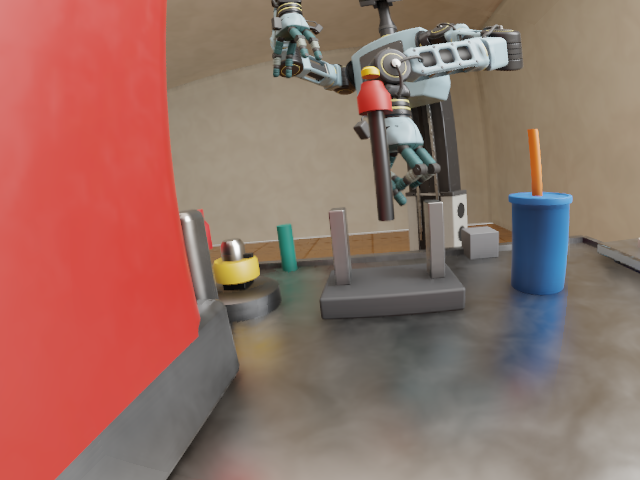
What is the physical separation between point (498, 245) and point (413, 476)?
493 mm

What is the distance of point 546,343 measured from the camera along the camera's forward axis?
0.25 metres

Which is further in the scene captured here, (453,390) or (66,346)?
(453,390)

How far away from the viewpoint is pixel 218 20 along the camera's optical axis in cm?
324.5

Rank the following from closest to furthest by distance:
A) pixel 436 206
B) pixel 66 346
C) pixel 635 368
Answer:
pixel 66 346 → pixel 635 368 → pixel 436 206

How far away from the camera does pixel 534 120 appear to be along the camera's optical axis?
301.8 cm

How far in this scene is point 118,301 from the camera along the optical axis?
0.14m

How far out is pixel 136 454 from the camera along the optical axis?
129mm

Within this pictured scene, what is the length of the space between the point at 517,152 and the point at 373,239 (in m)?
2.49

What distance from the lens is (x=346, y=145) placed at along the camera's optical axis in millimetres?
5141

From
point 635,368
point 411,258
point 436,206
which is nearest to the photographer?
point 635,368

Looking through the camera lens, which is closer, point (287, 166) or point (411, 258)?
point (411, 258)

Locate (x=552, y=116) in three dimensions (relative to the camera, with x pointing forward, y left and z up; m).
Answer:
(2.603, -2.503, 1.330)

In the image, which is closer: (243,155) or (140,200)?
(140,200)

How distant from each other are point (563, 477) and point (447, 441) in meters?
0.08

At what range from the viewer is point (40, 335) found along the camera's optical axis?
0.09 meters

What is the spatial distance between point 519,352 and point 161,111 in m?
0.36

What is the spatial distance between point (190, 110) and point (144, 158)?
20.480 feet

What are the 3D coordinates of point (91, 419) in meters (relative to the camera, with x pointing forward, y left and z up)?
(0.107, 0.109, -0.086)

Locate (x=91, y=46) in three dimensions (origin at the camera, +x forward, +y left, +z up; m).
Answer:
(0.117, 0.123, 0.104)

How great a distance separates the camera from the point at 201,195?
572.1 centimetres

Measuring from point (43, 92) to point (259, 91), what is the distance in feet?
18.88

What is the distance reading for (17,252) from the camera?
85 millimetres
